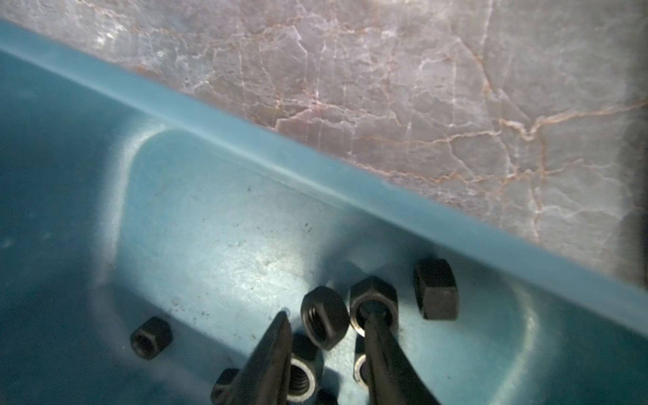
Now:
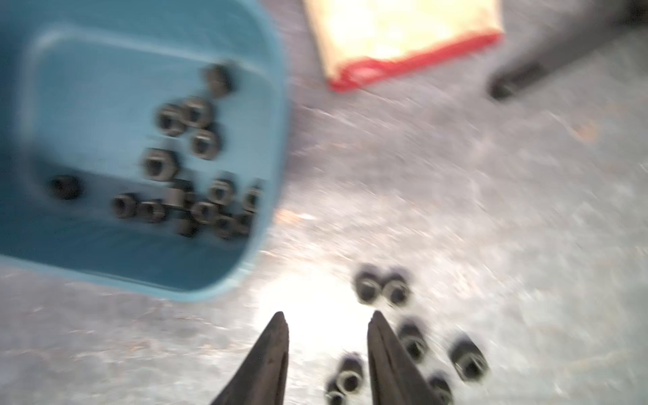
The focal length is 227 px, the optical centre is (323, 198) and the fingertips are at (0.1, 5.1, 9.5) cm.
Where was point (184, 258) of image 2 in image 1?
out of view
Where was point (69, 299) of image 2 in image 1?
out of view
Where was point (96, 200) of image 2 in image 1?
[186, 358]
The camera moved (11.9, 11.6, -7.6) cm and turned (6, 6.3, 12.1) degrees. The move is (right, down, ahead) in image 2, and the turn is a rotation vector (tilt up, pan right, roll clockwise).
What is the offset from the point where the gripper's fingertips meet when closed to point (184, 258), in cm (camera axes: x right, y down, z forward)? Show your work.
Same point in image 1: out of view, so can't triangulate
Depth: about 16.7 cm
Right of the camera: about -10.3 cm
Down from the camera: about 4.1 cm
Offset = (right, down, depth) - fingertips = (-10.3, 4.1, 16.7) - (0.1, 5.1, 9.5) = (-10.4, -1.0, 7.2) cm
Between the fingers? no
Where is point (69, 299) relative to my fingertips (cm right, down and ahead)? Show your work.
Same point in image 1: out of view, so can't triangulate
Depth: about 20.2 cm
Right of the camera: about -22.7 cm
Down from the camera: about 8.4 cm
Offset = (right, down, depth) - fingertips = (-22.7, 8.4, 20.2) - (0.1, 5.1, 9.5) = (-22.8, 3.3, 10.7) cm
Between the fingers? no
